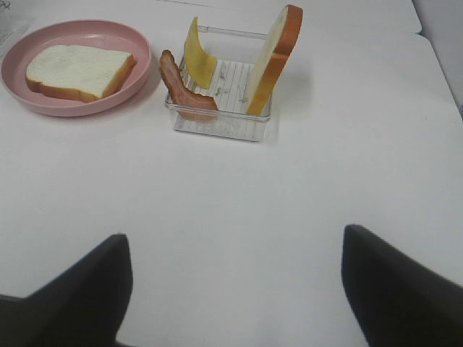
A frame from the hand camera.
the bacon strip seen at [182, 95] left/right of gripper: left
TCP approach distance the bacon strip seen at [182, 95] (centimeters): 36.1
